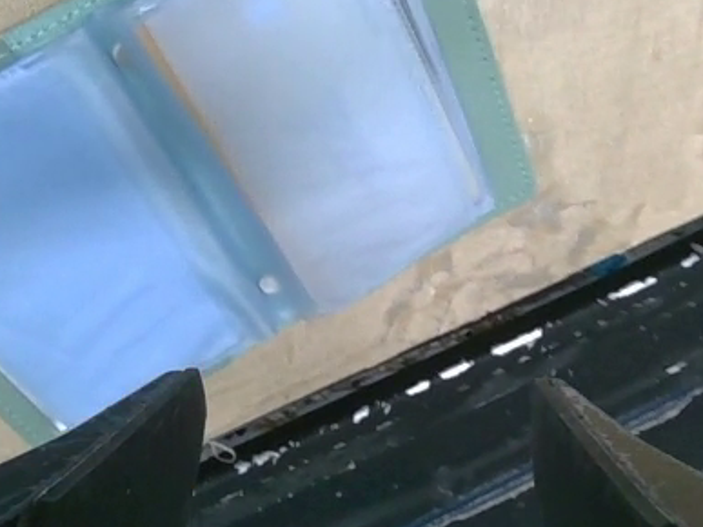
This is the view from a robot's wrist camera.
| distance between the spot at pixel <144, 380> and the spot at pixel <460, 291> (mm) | 98 |
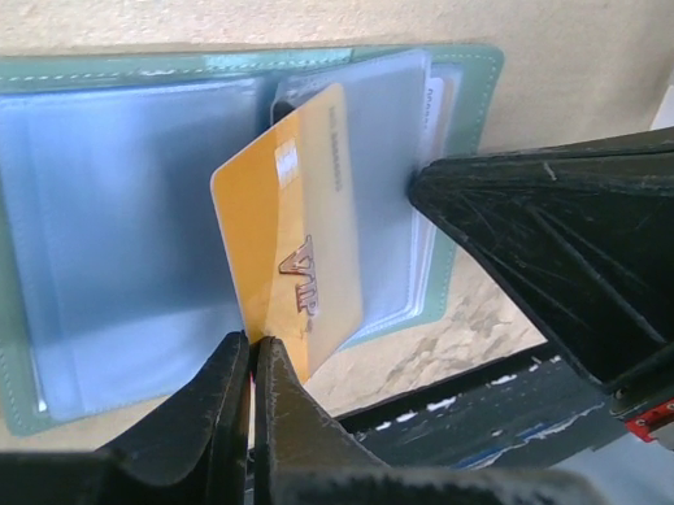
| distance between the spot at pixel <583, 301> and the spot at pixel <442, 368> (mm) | 120 |
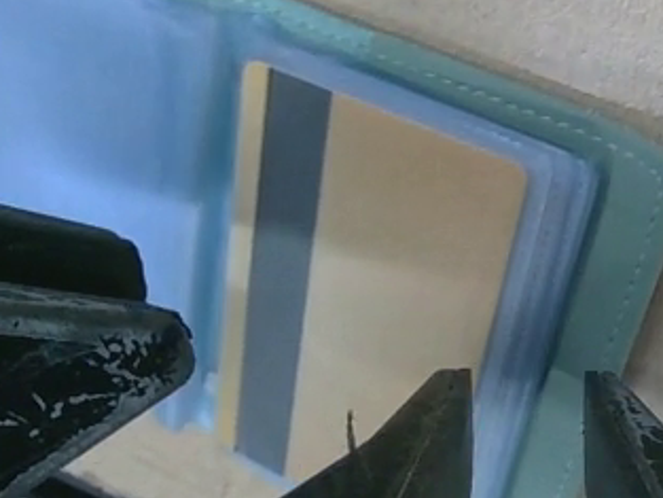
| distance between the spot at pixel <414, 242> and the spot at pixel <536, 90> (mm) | 34 |
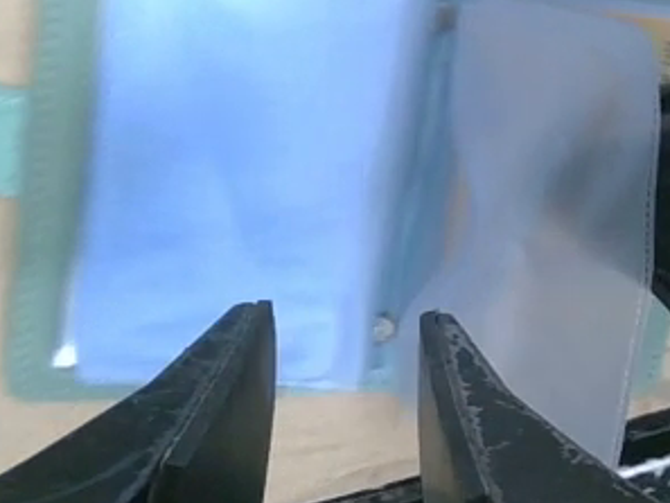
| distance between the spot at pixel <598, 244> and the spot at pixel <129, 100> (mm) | 92 |
